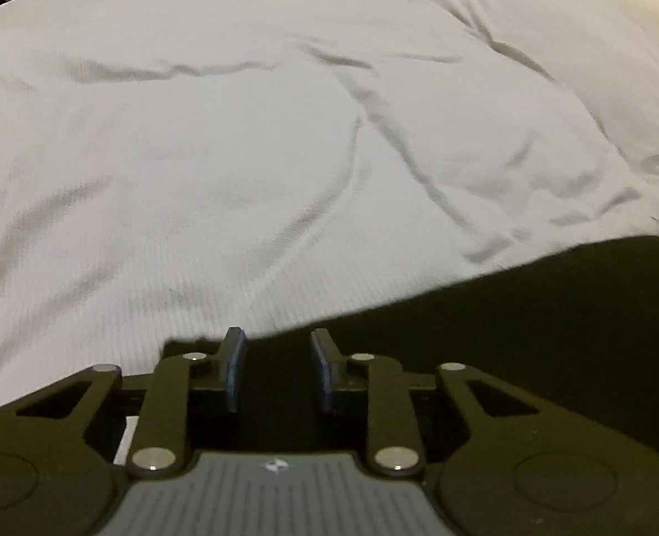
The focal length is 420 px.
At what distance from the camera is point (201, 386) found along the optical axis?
0.092 meters

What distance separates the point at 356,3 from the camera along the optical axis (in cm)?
58.1

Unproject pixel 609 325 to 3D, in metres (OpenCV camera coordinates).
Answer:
(0.145, 0.031, 0.174)

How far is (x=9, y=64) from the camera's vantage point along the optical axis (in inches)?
11.53

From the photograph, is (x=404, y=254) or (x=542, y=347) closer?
(x=542, y=347)

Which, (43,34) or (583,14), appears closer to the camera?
(43,34)

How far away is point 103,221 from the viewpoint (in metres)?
0.204

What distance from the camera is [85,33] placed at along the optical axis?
38.8 cm

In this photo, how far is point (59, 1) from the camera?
553 mm

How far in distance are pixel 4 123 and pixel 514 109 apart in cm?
48.9

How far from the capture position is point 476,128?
1.151 feet

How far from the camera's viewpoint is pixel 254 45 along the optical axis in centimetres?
41.2

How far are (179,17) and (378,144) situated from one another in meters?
0.373

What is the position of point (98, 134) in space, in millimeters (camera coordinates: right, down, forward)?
(-170, -98, 259)

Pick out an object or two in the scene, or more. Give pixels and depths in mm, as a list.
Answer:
- black cloth (534,329): 172 mm
- white duvet (228,134): 289 mm

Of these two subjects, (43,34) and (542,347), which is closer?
(542,347)

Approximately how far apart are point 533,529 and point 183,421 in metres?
0.063

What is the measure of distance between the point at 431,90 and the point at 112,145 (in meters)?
0.310
